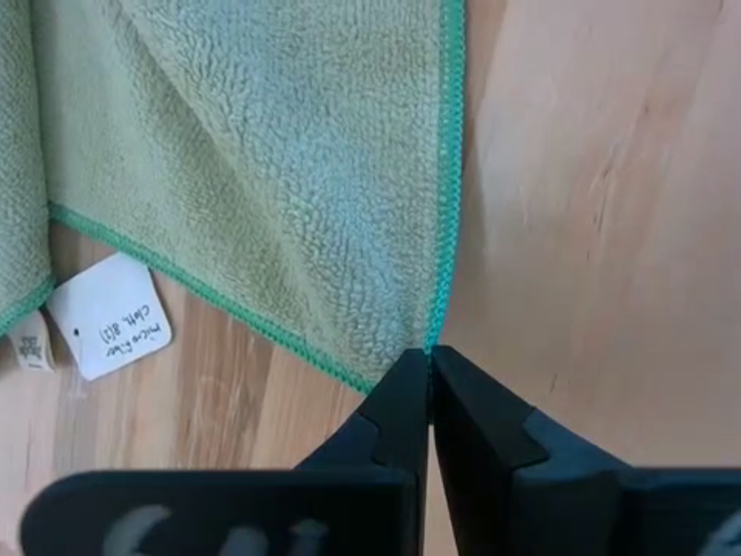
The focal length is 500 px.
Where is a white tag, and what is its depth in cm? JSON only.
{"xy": [110, 315], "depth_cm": 17.6}
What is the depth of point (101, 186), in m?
0.167
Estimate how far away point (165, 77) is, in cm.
14.8
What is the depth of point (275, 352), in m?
0.153
